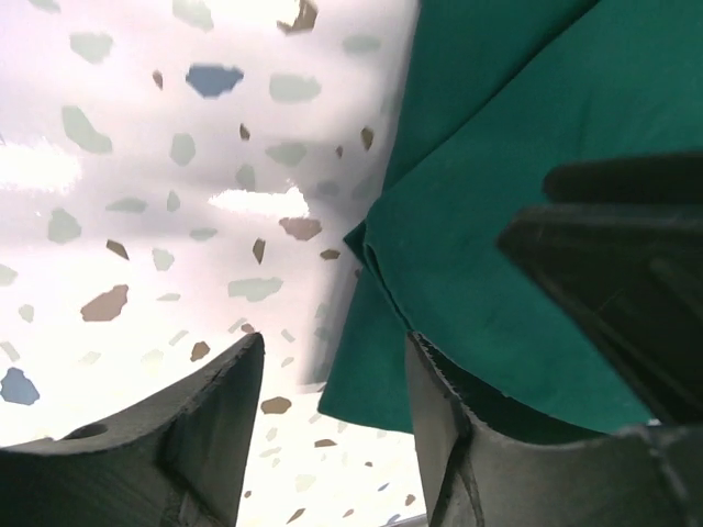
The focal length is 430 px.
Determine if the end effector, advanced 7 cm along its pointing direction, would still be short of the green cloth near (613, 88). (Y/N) Y
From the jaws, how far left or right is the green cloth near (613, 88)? Maybe 5.5 in to the right.
